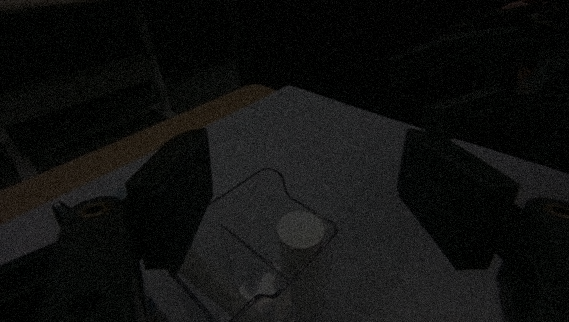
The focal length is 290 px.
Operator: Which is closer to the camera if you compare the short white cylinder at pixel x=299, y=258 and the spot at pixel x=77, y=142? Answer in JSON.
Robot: {"estimate": "short white cylinder at pixel x=299, y=258"}
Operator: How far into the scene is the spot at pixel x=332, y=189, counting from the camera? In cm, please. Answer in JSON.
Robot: {"estimate_cm": 32.1}
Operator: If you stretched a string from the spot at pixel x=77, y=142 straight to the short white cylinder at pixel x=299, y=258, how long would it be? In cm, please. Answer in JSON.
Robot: {"estimate_cm": 191.6}
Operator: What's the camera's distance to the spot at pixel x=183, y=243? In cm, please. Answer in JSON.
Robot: {"estimate_cm": 8.6}
